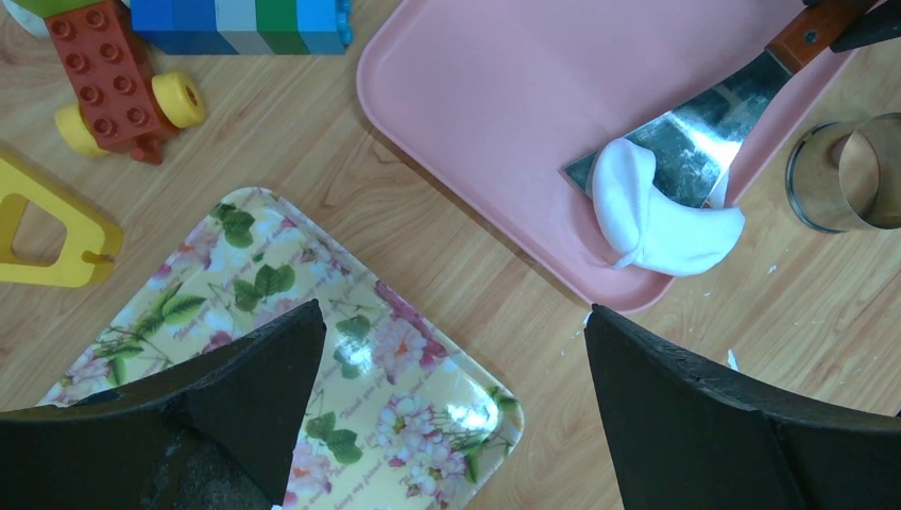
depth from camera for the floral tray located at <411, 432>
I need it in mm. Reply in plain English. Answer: 272 millimetres, roughly.
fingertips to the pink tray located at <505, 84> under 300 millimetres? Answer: yes
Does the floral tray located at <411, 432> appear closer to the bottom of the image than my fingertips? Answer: Yes.
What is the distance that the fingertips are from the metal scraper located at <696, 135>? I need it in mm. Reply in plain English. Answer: 196 millimetres, roughly.
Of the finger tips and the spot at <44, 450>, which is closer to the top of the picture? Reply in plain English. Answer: The finger tips are closer to the top edge than the spot at <44, 450>.
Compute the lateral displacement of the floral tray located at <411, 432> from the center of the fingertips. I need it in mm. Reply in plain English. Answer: Best guess: 27 millimetres to the left.
